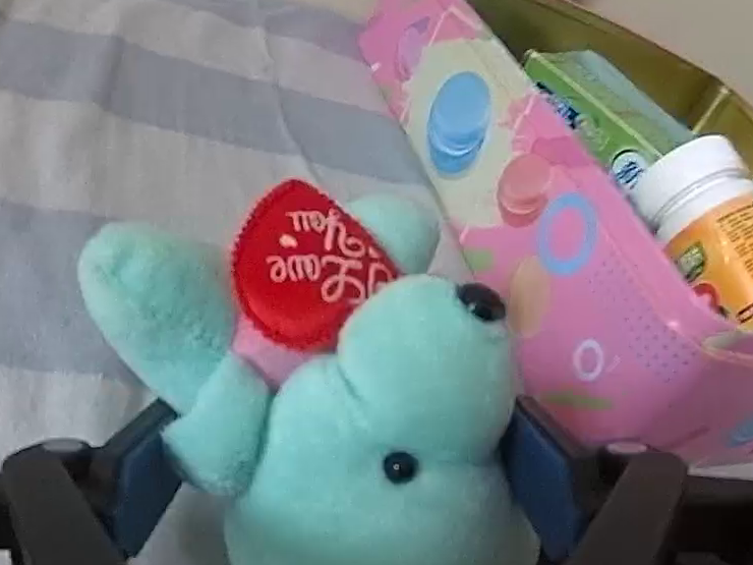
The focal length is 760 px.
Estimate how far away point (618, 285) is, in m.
0.229
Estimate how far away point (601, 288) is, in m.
0.235
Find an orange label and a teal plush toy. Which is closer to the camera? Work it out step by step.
Orange label: at (737, 258), depth ~ 26.0 cm
Teal plush toy: at (363, 483), depth ~ 12.4 cm
Compare the depths: 12.4 < 26.0
Closer to the camera: teal plush toy
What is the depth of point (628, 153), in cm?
34.3
